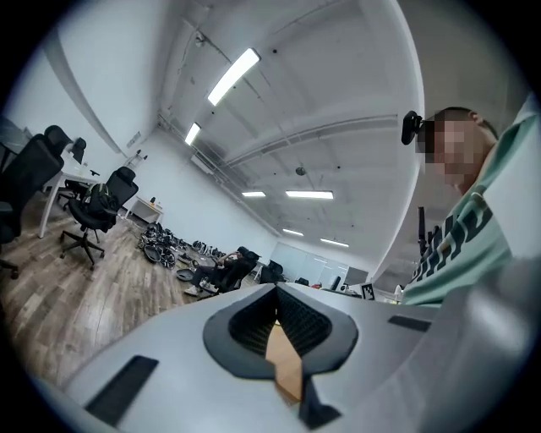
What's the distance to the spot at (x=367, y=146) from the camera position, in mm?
1900mm

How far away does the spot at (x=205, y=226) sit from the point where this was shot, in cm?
492.8cm

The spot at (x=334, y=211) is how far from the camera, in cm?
454.7cm

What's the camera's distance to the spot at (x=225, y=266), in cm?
193.5cm

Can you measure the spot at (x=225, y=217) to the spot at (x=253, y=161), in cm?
281.2cm

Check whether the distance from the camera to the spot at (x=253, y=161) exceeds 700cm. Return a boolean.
false

